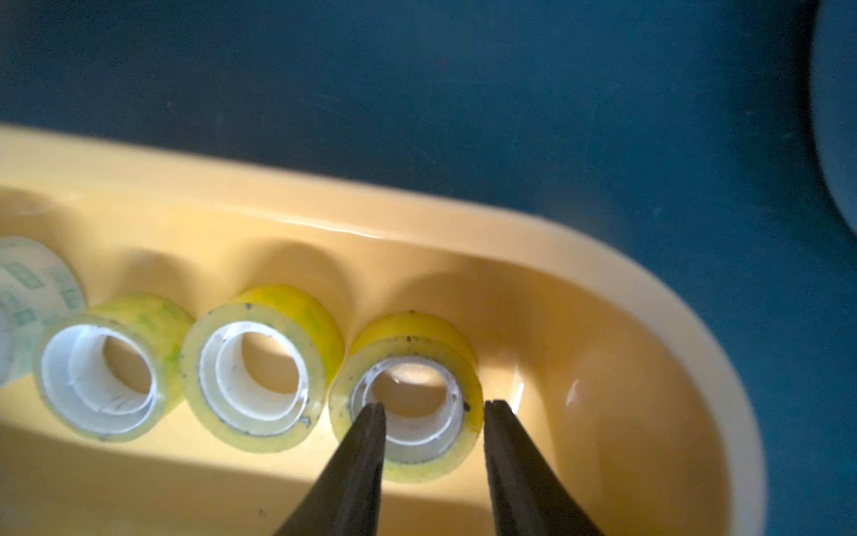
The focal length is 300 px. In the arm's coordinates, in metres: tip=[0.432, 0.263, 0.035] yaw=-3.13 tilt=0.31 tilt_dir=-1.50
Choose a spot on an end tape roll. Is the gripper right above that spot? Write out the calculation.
End tape roll: pixel (408, 394)
Going straight down, the gripper lands at: (428, 431)
Offset right in the image ≈ -0.008 m
Offset up in the image ≈ 0.004 m
Image right, in the arm's axes = (cos(yaw), sin(yaw)) = (cos(-3.13), sin(-3.13)) = (-1.000, -0.012)
Image up, in the arm's axes = (-sin(yaw), cos(yaw)) = (0.012, -1.000)
Move = offset right × image right + offset up × image up = -0.008 × (-1.000, -0.012) + 0.004 × (0.012, -1.000) = (0.008, -0.004) m
Target = tip + move = (0.432, 0.263) + (0.008, -0.004) = (0.440, 0.259) m
Length of the move = √(0.008² + (-0.004)²) = 0.009 m
Lined up (within 0.02 m)? 0.009 < 0.02, so yes
